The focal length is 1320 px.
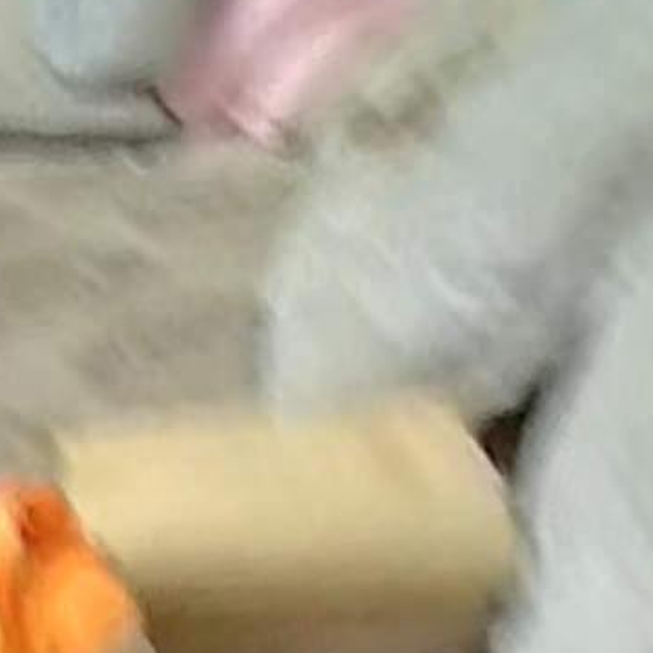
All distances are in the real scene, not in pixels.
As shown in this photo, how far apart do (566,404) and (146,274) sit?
2.055 ft

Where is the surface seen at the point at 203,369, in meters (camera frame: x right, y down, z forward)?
(-0.115, 0.040, 1.220)

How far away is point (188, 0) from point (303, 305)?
2.196 ft

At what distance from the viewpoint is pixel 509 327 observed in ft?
3.203

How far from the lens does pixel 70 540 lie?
67.4 centimetres

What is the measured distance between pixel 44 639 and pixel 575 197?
0.518 metres

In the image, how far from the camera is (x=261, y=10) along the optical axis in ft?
5.920

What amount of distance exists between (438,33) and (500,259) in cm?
44.9

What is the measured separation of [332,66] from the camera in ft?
6.056

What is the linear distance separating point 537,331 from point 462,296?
0.352 feet

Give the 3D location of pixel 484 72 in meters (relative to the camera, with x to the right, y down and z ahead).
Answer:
(0.140, -0.229, 1.228)

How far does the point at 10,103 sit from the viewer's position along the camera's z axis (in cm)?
184.4

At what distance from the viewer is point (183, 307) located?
1.309 metres

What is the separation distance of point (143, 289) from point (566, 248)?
0.548 metres

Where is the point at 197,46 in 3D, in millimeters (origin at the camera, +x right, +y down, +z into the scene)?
(-182, -391, 1860)

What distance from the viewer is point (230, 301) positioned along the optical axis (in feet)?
4.286

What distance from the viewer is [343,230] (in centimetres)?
126.0

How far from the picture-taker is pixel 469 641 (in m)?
0.801
